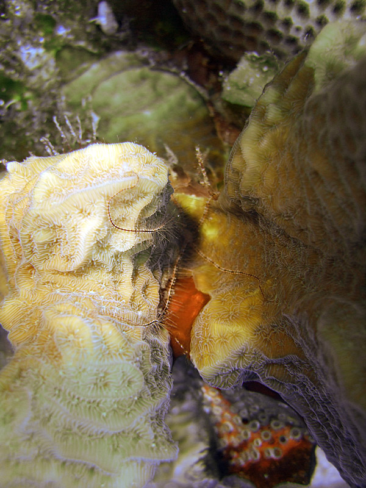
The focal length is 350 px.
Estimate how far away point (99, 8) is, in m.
0.200
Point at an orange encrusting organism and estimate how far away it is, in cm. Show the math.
Location: (183, 313)
Endpoints: (176, 357), (190, 276)
Apparent size = √((190 - 176)² + (357 - 276)²) = 82 px
True size ≈ 4.3 cm
Depth = focal length · true size / apparent size = 350 · 4.3 / 82 = 18.4 cm
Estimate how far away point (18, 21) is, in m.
0.194
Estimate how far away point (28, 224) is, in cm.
13.5
